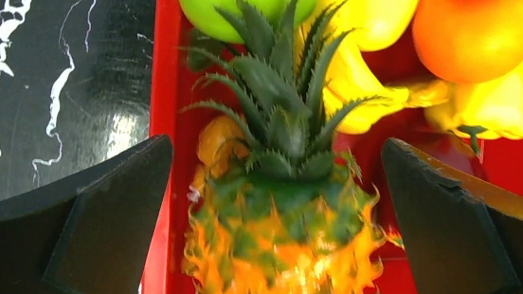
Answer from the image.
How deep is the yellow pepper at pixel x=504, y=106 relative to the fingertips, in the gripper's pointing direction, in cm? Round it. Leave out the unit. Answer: 8
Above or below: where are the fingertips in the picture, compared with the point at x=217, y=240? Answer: above
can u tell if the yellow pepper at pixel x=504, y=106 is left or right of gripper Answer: right
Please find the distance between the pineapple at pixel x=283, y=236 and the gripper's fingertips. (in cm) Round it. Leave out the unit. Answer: 4
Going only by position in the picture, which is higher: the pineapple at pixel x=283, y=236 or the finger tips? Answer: the finger tips
